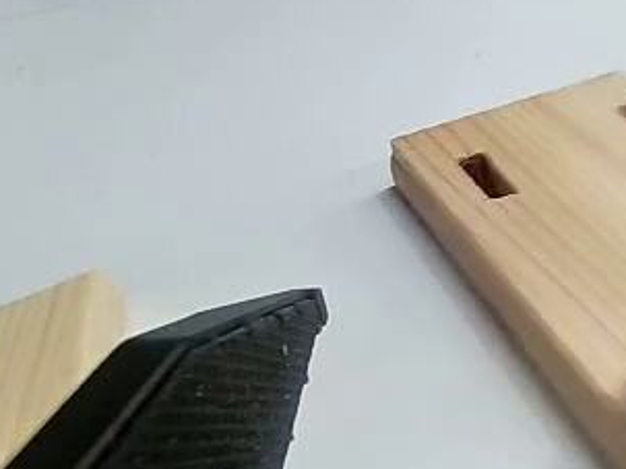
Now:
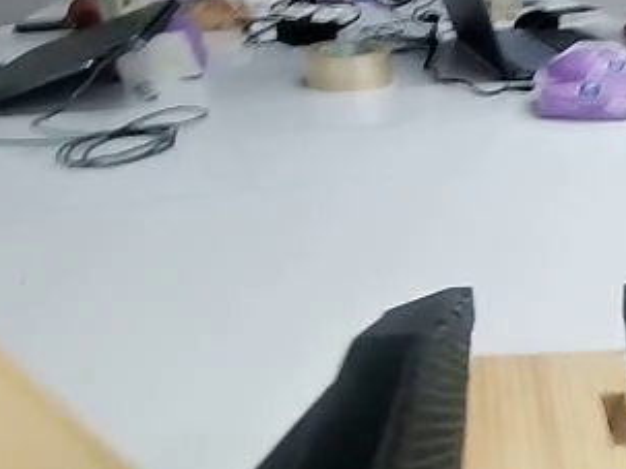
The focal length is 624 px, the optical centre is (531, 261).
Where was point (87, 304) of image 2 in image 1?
[103, 78]
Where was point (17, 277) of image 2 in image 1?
[8, 68]
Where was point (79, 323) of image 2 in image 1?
[106, 91]
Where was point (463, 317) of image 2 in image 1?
on the gripper
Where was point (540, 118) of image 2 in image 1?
out of view
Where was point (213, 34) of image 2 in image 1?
out of view
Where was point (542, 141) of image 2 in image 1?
out of view
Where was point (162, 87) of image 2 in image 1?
out of view
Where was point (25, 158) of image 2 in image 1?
out of view
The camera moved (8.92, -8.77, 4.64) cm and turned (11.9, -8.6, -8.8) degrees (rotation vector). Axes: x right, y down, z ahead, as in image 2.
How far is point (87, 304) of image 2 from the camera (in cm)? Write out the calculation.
In image 1: (103, 78)
Lens distortion: small
Corrected for the turn = (103, 78) rotated by (-11.9, 8.6, 8.8) degrees = (262, 173)
Parallax in x = 262 - 87 = 175 px
Pixels from centre = 262 - 531 = -269 px
Depth = (focal length * move right - pixels from centre * move ahead) / parallax = (624 * 8.92 - (-269) * 4.64) / 175 = (5566.08 - (-1248.16)) / 175 = 6814.24 / 175 = 38.9 cm
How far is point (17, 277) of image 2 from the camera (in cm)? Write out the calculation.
In image 1: (8, 68)
Lens distortion: small
Corrected for the turn = (8, 68) rotated by (-11.9, 8.6, 8.8) degrees = (191, 156)
Parallax in x = 191 - 17 = 174 px
Pixels from centre = 191 - 531 = -340 px
Depth = (focal length * move right - pixels from centre * move ahead) / parallax = (624 * 8.92 - (-340) * 4.64) / 174 = (5566.08 - (-1577.6)) / 174 = 7143.68 / 174 = 41.1 cm
